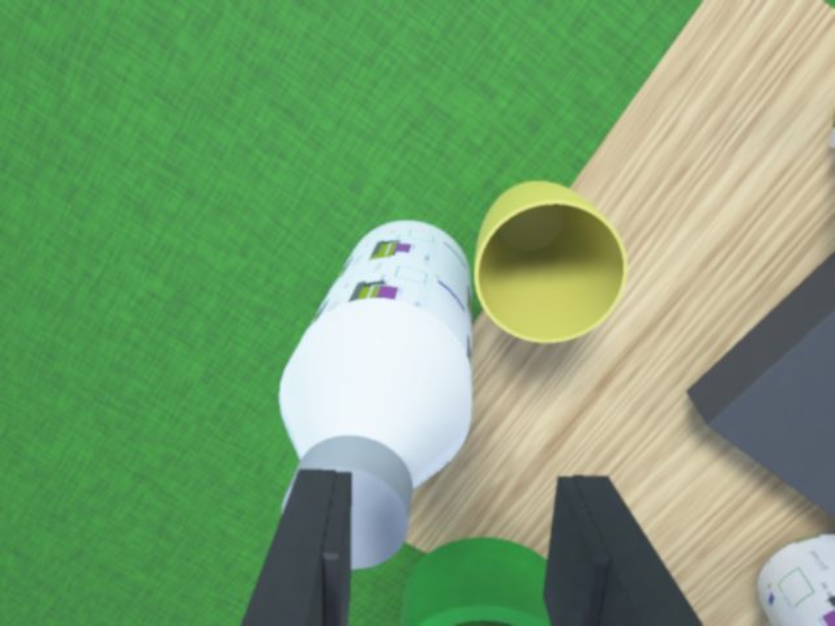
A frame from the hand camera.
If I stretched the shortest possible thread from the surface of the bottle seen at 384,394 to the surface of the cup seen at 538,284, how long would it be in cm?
~1 cm
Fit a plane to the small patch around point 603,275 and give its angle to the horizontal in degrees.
~87 degrees
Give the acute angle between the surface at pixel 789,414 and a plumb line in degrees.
~90 degrees
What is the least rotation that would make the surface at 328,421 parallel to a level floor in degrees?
~63 degrees
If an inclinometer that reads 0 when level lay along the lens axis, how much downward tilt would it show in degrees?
~67 degrees
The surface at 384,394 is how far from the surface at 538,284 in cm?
~12 cm
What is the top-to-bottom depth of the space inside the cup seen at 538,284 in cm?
~8 cm
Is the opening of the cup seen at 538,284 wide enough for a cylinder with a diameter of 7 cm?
No
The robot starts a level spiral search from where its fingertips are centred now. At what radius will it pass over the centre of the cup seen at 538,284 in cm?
~3 cm
